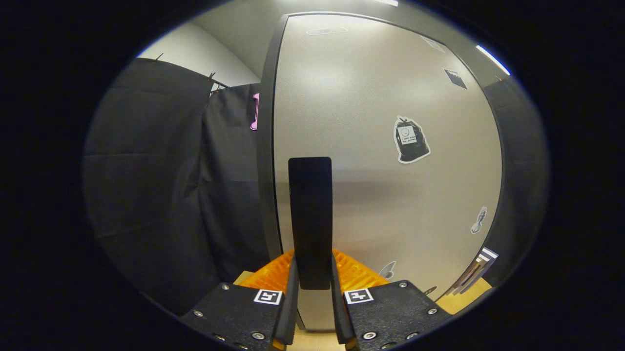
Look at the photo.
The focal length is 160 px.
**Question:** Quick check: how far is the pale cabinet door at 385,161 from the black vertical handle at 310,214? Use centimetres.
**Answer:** 8.8 cm

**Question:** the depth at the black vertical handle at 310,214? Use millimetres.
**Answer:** 113 mm

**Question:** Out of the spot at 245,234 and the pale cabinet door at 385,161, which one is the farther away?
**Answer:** the spot at 245,234

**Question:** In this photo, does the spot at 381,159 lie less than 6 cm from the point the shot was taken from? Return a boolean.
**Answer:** false

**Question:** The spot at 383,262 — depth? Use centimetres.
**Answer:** 14.7 cm

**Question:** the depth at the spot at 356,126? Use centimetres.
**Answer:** 13.7 cm

